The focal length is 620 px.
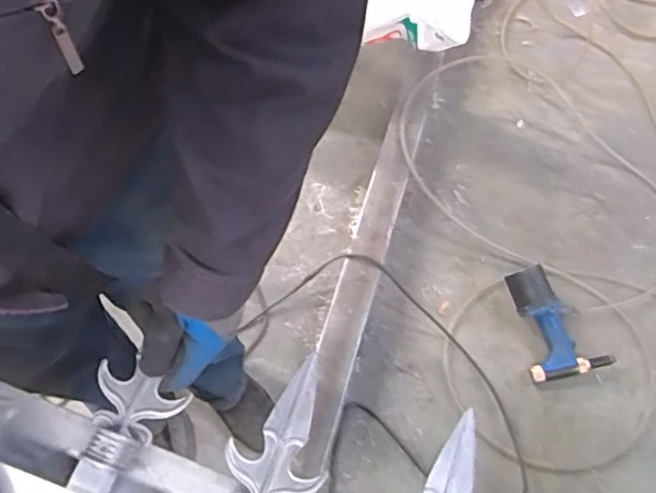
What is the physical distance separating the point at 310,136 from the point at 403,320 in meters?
0.900

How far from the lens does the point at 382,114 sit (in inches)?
59.23

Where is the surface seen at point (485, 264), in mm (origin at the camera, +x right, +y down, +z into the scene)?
(339, 39, 1339)

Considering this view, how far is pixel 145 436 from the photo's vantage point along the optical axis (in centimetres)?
50.6

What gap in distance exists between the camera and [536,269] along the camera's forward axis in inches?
48.93

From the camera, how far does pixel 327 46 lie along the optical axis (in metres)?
0.416

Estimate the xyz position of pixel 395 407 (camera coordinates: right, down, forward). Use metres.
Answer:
(0.131, 0.315, 1.207)

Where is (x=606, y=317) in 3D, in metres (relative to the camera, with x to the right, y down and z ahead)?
(0.581, 0.148, 1.292)

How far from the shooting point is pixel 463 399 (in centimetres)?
122.3

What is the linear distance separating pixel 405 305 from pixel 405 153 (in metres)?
0.340

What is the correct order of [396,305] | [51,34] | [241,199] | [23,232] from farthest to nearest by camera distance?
[396,305] > [241,199] > [23,232] > [51,34]

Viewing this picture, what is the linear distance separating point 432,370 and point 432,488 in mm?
760

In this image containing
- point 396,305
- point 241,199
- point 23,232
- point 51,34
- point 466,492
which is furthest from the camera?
point 396,305

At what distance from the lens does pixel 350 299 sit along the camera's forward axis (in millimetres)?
1233

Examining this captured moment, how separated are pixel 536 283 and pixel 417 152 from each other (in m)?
0.409

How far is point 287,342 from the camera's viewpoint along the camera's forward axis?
1.269 m

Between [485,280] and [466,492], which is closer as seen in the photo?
[466,492]

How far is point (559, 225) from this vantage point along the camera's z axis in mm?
1383

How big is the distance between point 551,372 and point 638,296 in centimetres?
28.7

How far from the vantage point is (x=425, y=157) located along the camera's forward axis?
1445 millimetres

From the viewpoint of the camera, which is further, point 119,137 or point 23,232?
point 119,137

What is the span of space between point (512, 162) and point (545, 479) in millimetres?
691
